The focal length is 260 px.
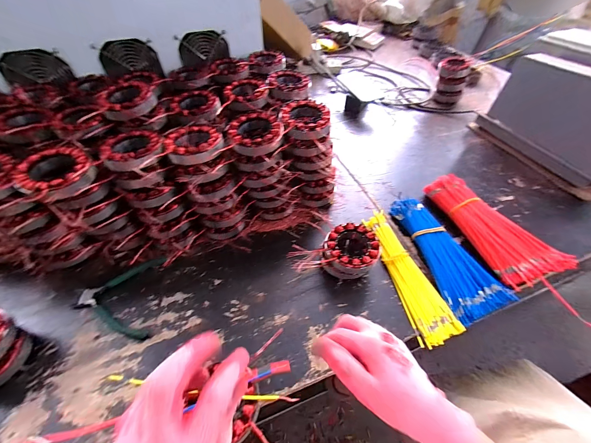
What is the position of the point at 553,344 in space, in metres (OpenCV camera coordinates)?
(0.889, 0.425, 0.879)

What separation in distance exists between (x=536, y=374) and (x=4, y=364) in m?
0.79

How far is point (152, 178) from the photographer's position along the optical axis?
0.38m

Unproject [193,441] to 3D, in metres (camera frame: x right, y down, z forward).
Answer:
(-0.065, 0.141, 0.164)

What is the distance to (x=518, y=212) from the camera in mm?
546

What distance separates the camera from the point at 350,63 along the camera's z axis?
1083 millimetres

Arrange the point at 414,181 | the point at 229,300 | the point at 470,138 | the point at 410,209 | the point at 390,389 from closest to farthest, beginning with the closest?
1. the point at 390,389
2. the point at 229,300
3. the point at 410,209
4. the point at 414,181
5. the point at 470,138

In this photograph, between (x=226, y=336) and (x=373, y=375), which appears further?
(x=226, y=336)

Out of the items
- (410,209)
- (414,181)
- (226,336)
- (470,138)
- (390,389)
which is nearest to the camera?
(390,389)

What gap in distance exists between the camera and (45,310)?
0.42 m

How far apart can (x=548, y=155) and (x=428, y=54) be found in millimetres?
726

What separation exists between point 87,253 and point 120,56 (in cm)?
41.8

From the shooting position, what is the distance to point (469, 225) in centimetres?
47.1

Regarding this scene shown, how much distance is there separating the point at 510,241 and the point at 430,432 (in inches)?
14.43

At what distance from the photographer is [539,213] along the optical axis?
1.775 ft

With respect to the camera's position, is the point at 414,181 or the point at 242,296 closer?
the point at 242,296

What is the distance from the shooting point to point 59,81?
52.5cm

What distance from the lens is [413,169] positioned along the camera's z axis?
0.65 metres

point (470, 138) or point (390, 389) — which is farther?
point (470, 138)

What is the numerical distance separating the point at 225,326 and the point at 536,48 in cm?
101.1

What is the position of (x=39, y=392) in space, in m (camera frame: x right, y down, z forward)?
(-0.334, 0.223, 0.333)

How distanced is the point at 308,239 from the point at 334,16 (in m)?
1.40

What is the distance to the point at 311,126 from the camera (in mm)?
410
